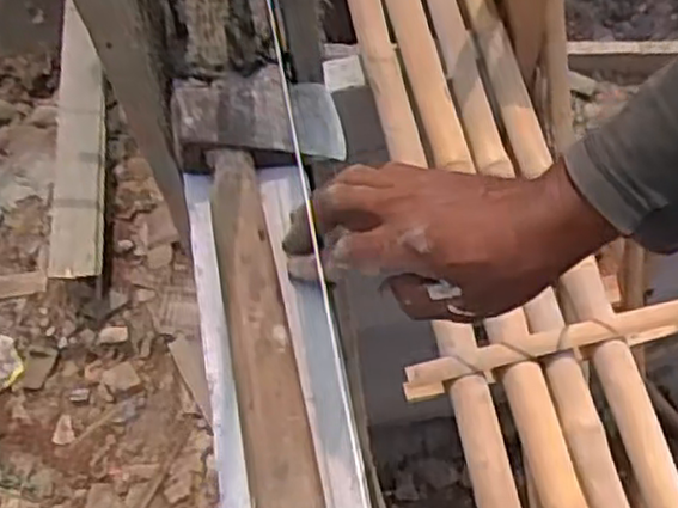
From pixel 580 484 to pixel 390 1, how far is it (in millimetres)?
957

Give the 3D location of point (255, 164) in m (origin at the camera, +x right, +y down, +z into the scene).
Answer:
(-0.050, -0.054, 0.539)

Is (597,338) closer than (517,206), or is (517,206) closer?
(517,206)

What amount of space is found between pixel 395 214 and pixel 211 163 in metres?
0.132

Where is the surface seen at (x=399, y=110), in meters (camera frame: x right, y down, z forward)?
(0.113, -0.266, 1.648)

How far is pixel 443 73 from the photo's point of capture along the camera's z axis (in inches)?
64.79

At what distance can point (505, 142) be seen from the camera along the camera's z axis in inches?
64.44

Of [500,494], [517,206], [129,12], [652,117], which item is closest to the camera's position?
[652,117]

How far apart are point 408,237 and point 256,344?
9.8 centimetres

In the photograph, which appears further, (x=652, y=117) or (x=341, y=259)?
(x=341, y=259)

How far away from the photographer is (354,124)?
1691 mm

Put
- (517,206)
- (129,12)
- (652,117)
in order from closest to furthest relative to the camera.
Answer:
(652,117), (517,206), (129,12)

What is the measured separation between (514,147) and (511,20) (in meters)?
0.316

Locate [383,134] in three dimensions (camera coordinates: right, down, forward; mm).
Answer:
(86, -231, 1714)

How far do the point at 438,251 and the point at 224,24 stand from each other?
25.5 centimetres

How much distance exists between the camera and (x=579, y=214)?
0.431 metres

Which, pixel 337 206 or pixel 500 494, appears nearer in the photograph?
pixel 337 206

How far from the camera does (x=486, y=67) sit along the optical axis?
5.328 feet

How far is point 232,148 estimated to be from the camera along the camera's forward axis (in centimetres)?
53.4

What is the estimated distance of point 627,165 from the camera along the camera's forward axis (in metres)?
0.414

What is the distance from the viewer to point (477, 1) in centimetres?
175.5

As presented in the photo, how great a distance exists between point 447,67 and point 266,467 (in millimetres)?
1343

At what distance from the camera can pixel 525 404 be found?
4.239 ft
